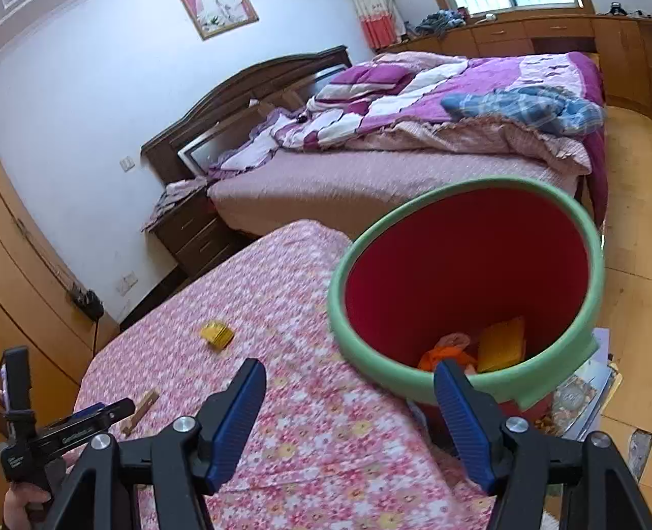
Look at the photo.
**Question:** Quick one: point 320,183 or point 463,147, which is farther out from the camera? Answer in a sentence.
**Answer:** Point 320,183 is deeper.

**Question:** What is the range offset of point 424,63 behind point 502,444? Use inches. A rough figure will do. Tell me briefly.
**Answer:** About 55 in.

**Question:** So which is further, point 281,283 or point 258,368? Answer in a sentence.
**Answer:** Point 281,283 is the more distant one.

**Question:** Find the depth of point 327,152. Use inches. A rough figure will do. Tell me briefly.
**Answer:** 49 in or so.

